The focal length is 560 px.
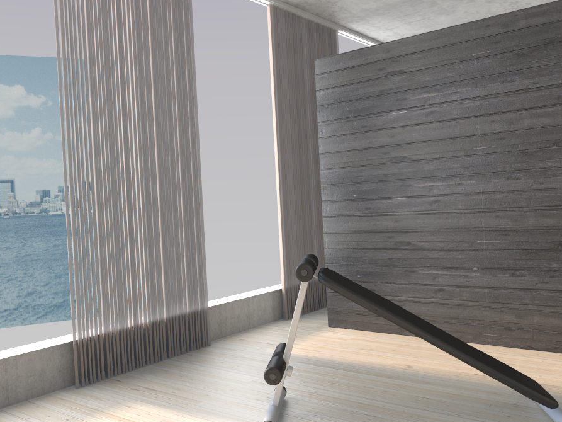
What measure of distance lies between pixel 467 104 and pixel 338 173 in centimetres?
110

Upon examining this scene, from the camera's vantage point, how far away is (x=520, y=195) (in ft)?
11.7

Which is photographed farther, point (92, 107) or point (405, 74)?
point (405, 74)

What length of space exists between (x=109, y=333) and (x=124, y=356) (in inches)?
7.6

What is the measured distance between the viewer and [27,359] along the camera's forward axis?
3061 millimetres

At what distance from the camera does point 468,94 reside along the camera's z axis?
374cm

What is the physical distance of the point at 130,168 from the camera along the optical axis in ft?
11.7

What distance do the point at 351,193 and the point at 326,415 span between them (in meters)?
2.03

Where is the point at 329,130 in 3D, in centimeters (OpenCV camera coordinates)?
(38, -63, 442)

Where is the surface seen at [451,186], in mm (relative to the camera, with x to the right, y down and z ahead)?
(1165, -170, 3844)

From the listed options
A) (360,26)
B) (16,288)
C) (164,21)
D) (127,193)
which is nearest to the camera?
(127,193)

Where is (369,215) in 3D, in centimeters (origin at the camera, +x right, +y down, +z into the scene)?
(67, 4, 424)

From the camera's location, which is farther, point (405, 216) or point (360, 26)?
point (360, 26)

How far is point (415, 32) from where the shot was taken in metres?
6.02

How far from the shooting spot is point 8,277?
97.9ft

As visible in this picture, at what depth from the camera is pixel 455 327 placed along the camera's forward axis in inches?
152

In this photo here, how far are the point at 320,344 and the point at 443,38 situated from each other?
2282 millimetres

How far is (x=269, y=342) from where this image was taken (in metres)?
4.09

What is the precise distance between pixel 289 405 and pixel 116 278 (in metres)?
1.40

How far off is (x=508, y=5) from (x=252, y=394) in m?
4.41

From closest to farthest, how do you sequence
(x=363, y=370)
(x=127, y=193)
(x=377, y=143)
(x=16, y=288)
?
(x=363, y=370), (x=127, y=193), (x=377, y=143), (x=16, y=288)

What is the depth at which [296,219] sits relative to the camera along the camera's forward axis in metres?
4.99

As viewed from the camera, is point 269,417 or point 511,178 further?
point 511,178
